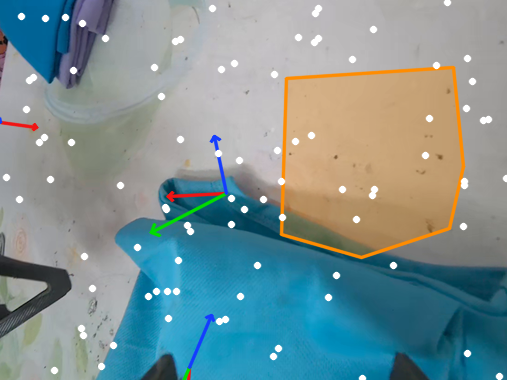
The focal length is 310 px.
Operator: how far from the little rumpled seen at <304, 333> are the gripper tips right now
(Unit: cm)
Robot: 4.8 cm
